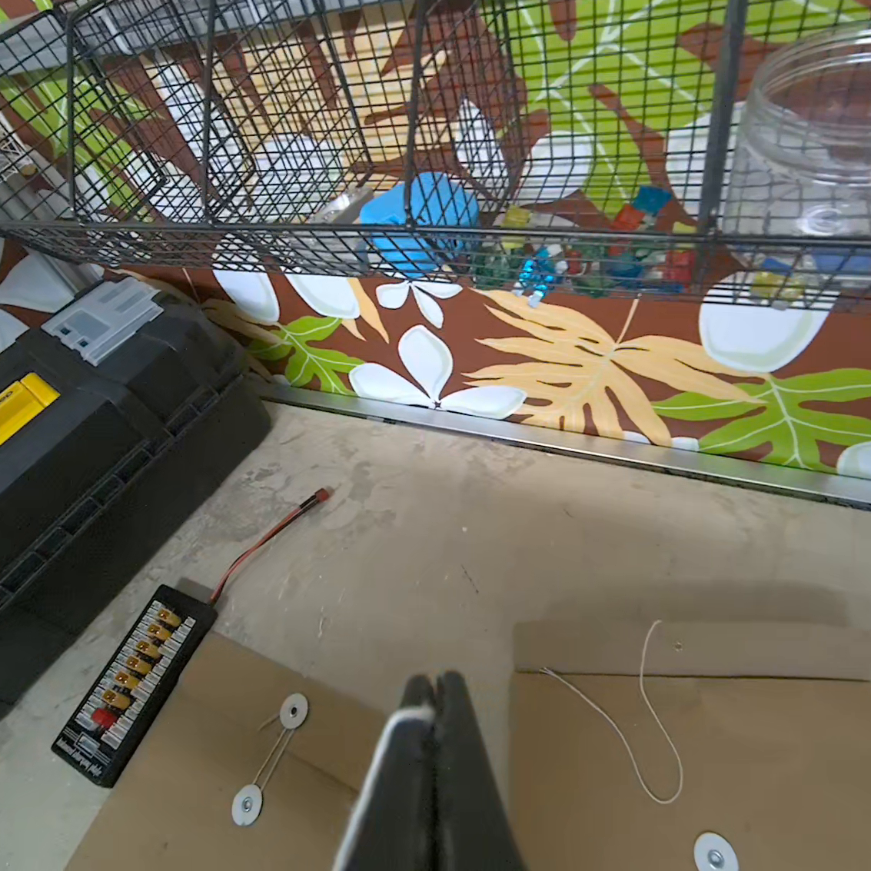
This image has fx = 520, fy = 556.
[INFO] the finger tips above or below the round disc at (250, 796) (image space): above
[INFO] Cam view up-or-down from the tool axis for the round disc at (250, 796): down
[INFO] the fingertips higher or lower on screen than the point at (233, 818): higher
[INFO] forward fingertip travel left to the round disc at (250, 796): 0.165 metres
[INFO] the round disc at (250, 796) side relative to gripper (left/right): left
